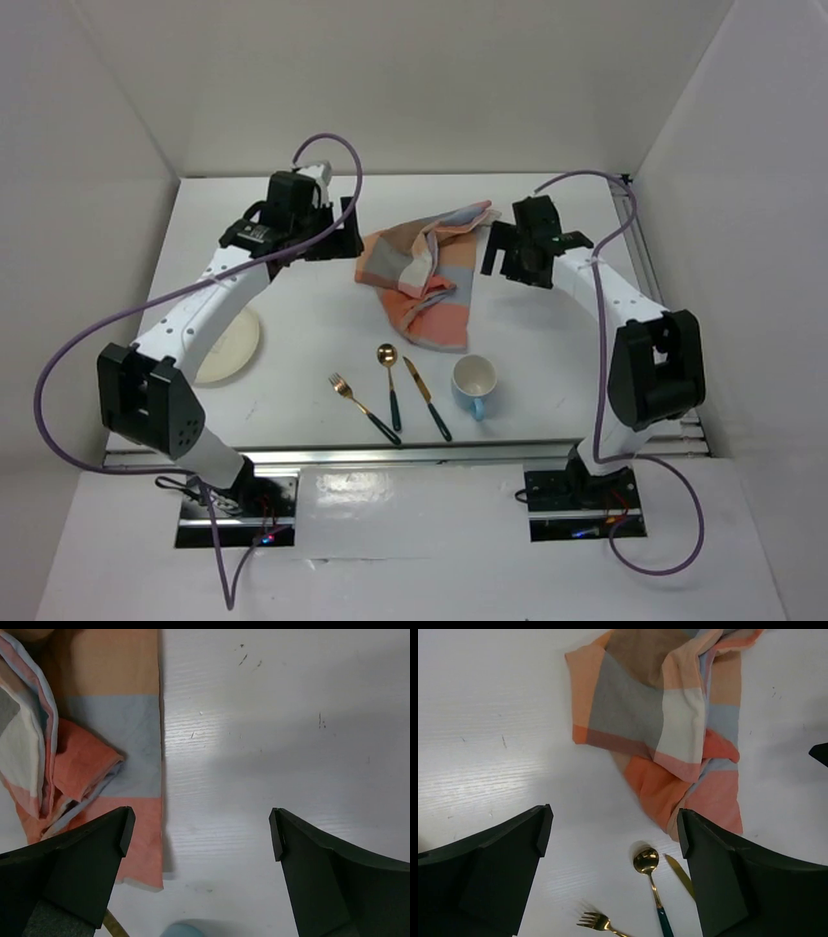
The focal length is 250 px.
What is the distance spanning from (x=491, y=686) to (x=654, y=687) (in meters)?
0.21

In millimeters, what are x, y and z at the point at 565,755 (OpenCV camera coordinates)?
(-76, -39, 333)

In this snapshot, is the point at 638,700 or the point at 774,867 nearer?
the point at 774,867

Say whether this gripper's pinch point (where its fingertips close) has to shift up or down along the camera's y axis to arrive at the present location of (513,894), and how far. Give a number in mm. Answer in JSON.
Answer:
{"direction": "down", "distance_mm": 30}

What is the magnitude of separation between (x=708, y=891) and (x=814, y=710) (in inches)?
19.39

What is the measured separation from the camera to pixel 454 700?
0.964 feet

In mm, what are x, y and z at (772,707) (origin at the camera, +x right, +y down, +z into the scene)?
(252, -131, 420)

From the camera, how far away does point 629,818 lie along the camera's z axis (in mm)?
360

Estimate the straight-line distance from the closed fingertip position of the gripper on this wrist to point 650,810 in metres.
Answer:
0.20

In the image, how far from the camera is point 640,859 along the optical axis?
364 millimetres

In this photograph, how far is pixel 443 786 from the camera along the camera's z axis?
0.30m

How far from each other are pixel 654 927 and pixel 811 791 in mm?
368

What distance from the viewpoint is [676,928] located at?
395 millimetres

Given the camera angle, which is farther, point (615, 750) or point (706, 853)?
point (615, 750)

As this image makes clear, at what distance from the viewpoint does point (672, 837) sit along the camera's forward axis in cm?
35.4

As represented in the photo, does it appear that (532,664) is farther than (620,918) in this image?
No

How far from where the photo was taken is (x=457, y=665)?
0.958 ft

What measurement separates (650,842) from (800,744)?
1.065 ft

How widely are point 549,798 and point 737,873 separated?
0.29m

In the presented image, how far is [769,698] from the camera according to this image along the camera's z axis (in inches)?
16.43

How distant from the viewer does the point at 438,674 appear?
0.29m

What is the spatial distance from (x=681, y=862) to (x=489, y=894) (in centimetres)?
34.2

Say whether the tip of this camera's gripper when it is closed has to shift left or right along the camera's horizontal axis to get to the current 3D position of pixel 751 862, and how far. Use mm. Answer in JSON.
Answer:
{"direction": "right", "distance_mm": 43}

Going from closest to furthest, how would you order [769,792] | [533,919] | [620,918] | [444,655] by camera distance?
[444,655], [533,919], [620,918], [769,792]

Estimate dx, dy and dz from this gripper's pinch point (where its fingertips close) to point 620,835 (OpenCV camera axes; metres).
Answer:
(0.003, 0.055, 0.209)

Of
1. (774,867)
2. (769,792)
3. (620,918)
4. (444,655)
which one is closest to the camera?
(774,867)

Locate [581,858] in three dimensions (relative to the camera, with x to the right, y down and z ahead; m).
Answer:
(-0.057, 0.101, 0.347)
